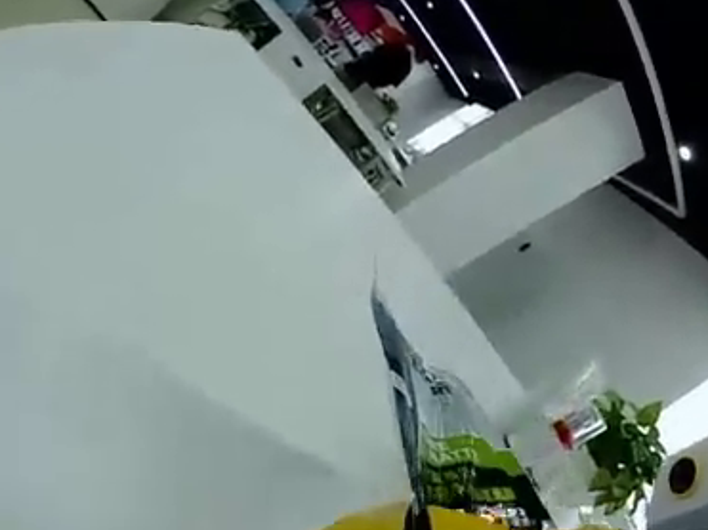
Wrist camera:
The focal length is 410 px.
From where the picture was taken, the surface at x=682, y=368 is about 1.9 meters away.
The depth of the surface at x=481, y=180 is 2.7 meters.
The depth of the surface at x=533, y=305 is 3.1 meters.
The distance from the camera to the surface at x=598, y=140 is 2.5 meters.
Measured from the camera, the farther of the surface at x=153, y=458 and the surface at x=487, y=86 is the surface at x=487, y=86.
